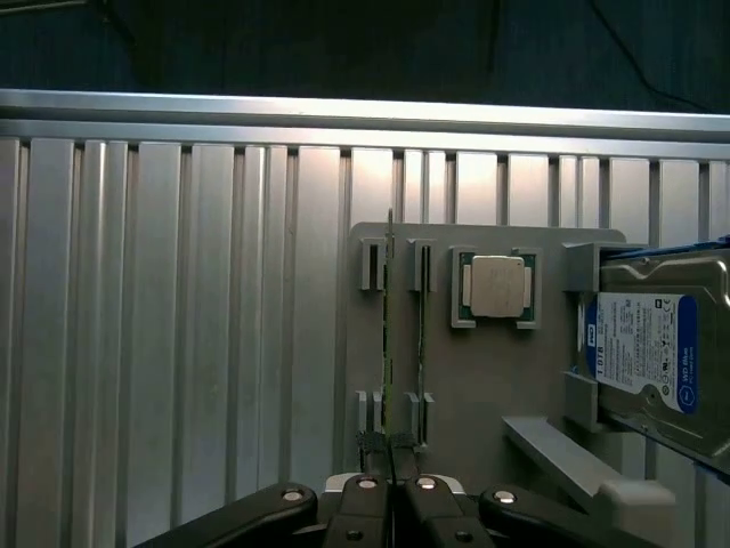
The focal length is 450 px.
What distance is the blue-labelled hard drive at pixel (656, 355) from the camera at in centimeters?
~24 centimeters

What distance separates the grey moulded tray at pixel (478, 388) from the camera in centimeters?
~33 centimeters

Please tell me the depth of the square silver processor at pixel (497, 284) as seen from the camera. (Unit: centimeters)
~32 centimeters

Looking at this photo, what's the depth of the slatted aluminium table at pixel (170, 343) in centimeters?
~33 centimeters

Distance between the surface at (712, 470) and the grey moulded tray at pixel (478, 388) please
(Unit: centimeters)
~15 centimeters

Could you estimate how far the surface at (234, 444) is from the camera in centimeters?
~33 centimeters

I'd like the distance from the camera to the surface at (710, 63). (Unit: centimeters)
~126 centimeters

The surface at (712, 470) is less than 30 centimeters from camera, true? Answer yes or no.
Yes

